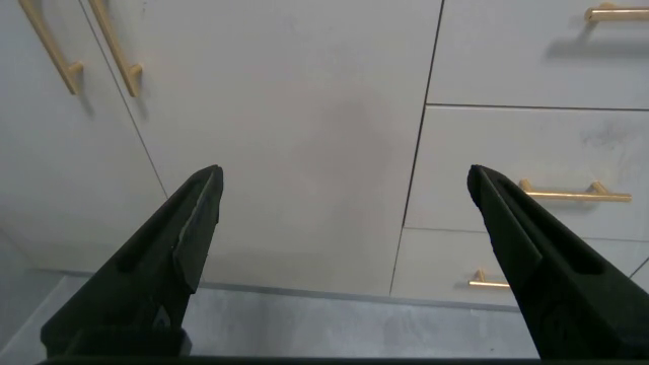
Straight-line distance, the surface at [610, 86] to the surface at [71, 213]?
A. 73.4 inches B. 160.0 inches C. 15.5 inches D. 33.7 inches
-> D. 33.7 inches
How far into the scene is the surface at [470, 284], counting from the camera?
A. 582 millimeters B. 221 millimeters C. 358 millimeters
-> A. 582 millimeters
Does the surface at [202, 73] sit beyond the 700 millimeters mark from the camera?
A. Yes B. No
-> B. No
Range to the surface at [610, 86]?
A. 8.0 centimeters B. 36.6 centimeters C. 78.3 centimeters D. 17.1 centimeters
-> B. 36.6 centimeters
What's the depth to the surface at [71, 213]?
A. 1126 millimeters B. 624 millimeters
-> B. 624 millimeters
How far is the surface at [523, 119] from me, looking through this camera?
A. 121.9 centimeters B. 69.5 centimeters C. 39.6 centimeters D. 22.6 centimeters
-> C. 39.6 centimeters
